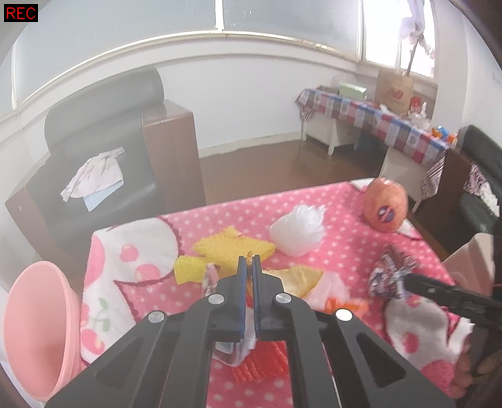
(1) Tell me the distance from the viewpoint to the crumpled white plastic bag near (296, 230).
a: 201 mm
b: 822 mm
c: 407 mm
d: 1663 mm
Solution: a
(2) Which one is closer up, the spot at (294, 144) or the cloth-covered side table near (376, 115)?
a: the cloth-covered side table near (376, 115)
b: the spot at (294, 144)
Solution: a
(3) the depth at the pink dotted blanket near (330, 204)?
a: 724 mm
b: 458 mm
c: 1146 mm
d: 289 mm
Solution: d
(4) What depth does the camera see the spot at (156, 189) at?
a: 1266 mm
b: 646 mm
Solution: b
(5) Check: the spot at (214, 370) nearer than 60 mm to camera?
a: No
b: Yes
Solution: a
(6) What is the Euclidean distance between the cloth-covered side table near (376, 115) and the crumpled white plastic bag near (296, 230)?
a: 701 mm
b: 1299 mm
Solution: b
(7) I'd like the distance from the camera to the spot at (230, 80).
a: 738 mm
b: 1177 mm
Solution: b
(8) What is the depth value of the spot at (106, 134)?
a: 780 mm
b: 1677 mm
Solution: a
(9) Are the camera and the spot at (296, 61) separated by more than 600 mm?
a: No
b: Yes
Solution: b
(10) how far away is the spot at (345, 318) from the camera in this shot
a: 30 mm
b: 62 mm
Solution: b
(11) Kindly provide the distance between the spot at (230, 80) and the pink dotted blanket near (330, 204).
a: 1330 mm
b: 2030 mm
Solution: a
